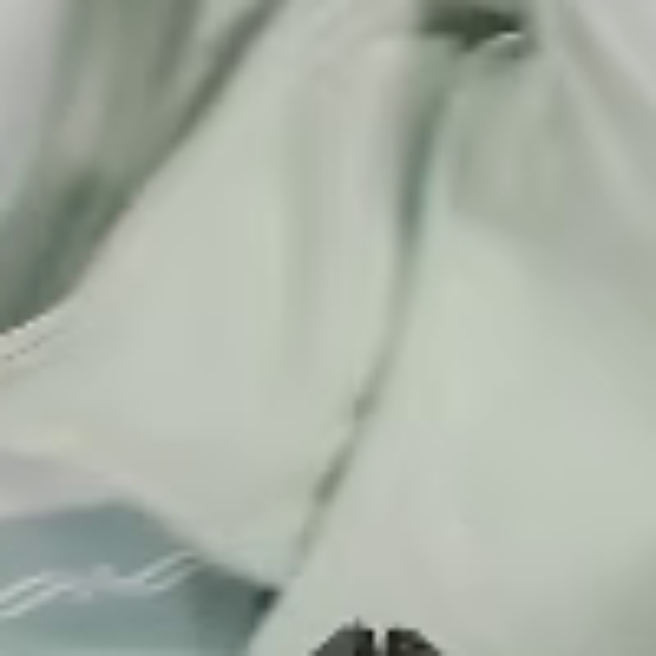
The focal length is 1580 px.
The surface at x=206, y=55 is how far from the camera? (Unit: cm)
about 36.9 cm
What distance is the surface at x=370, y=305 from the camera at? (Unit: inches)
about 15.5 in
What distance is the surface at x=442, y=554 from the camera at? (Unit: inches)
about 15.9 in
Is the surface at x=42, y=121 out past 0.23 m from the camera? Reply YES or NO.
YES
